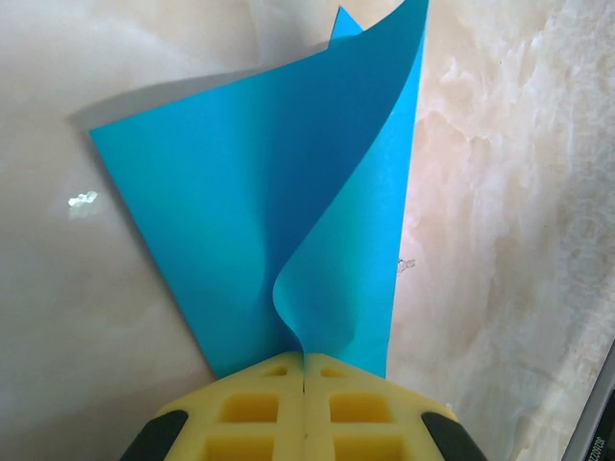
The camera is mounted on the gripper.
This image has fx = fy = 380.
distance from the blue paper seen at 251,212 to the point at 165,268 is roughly 2.0 centimetres
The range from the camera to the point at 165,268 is 7.1 centimetres.
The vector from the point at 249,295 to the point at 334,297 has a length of 2.0 centimetres.
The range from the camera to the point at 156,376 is 7.4 centimetres.
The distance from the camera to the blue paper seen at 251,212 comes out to 7.8 centimetres.
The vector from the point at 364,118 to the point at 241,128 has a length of 2.5 centimetres.
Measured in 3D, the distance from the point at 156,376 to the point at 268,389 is 2.2 centimetres.
